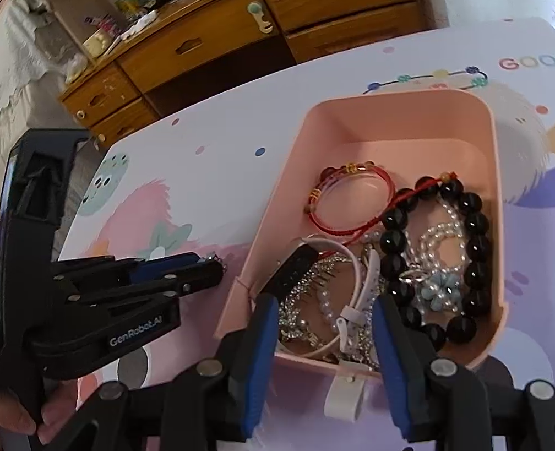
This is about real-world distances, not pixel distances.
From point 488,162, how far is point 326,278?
0.410ft

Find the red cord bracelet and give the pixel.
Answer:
(351, 195)

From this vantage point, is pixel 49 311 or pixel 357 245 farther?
pixel 357 245

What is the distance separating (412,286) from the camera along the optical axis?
0.524ft

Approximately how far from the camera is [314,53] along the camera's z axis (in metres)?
0.769

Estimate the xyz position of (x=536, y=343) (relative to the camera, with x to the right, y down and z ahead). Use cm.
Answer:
(12.8, 6.2, 12.6)

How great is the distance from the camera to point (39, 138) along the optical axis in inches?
4.28

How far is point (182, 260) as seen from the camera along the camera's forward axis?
0.240 metres

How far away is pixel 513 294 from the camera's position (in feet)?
0.477

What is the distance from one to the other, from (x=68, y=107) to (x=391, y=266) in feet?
4.130

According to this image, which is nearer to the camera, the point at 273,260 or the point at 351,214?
the point at 273,260

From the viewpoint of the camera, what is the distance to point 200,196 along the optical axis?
316mm

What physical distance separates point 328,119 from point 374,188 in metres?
0.062

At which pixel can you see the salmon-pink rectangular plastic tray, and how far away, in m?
[497, 189], 0.135 m

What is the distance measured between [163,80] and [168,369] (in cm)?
89.4

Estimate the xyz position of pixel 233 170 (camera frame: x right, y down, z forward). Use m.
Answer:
(-0.042, -0.051, 0.313)

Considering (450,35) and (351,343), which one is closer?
(351,343)

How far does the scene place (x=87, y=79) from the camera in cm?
90.0

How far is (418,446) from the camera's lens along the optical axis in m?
0.130
